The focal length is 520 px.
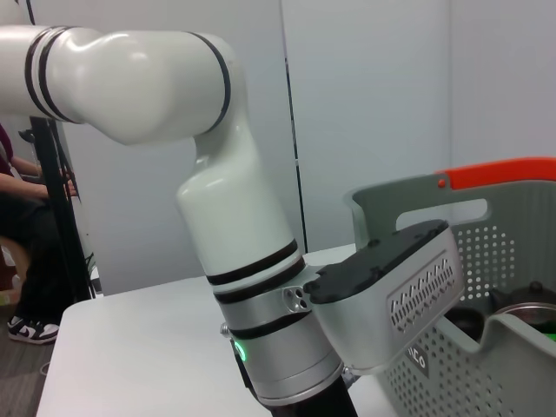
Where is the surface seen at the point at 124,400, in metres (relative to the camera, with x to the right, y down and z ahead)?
(-0.174, 0.207, 0.583)

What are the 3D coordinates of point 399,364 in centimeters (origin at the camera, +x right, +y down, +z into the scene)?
(10.1, 13.2, 46.0)

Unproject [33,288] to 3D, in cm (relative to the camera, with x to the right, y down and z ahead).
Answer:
(-112.9, 34.6, 240.5)

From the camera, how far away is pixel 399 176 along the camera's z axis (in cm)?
98.2

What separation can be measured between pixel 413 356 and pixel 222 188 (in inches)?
8.82

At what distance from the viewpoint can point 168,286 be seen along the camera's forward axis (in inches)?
33.40

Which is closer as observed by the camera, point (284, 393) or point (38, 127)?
point (284, 393)

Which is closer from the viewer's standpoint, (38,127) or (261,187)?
(261,187)

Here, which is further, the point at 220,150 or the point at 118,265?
the point at 118,265

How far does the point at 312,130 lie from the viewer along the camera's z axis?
946 millimetres

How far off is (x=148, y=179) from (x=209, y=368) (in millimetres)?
407

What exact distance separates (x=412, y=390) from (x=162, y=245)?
2.003 ft

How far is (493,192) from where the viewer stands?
0.591m

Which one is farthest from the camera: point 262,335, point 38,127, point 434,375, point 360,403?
point 38,127

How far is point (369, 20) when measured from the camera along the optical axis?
0.878 meters

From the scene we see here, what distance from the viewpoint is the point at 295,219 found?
100.6 cm

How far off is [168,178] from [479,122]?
51.8 cm

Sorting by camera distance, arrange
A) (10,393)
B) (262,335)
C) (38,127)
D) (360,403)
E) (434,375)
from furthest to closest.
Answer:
(10,393) > (38,127) > (360,403) > (434,375) > (262,335)

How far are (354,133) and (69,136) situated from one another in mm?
484

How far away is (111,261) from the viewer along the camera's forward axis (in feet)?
3.092

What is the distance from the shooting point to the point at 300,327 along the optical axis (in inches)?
12.04

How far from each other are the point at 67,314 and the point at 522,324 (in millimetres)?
692

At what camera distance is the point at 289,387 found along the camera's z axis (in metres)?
0.309
